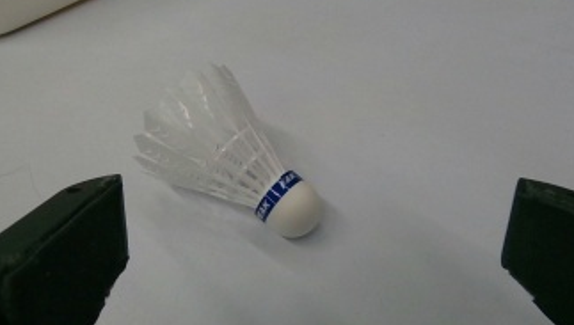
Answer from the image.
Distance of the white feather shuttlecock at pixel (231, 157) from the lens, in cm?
Its depth is about 16.1 centimetres.
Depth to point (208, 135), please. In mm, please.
Maybe 159 millimetres.
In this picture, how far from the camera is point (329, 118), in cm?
Maybe 22.3 centimetres.
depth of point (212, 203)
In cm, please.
18.6 centimetres.
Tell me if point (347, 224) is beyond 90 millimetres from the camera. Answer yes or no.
Yes
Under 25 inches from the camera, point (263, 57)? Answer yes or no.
Yes
